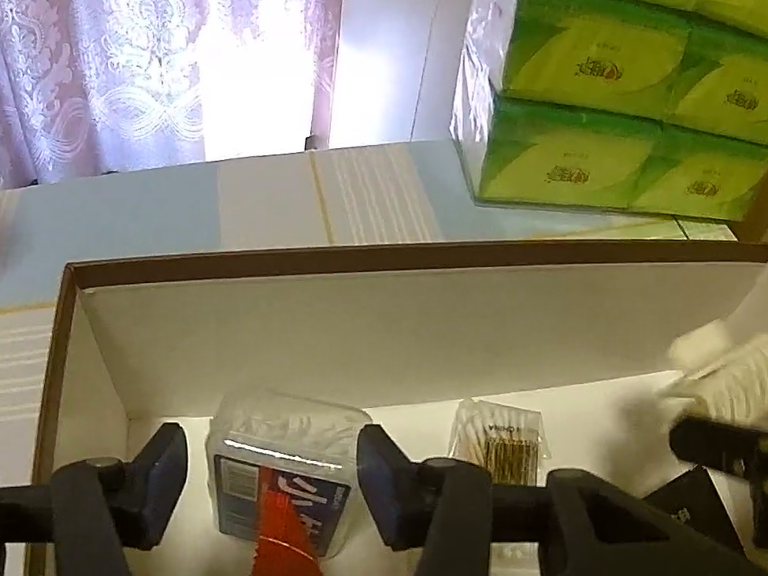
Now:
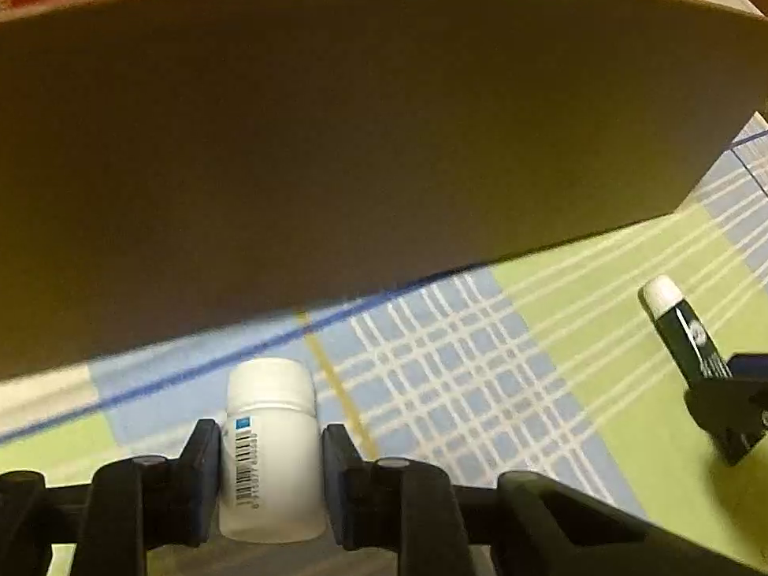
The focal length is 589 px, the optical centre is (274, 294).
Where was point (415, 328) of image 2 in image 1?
out of view
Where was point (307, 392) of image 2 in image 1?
out of view
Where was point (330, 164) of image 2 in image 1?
out of view
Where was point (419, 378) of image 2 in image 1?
out of view
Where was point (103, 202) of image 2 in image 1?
out of view
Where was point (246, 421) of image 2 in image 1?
out of view
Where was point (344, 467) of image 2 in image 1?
on the gripper
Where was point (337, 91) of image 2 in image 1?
out of view
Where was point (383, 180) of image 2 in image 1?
out of view
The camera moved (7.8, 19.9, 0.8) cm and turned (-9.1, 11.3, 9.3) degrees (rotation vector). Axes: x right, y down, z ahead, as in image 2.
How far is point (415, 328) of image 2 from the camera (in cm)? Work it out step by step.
Match in image 1: out of view, so can't triangulate
Depth by eye ≈ 19.5 cm
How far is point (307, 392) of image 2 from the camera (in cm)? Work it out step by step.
Match in image 1: out of view, so can't triangulate
Depth by eye ≈ 15.4 cm
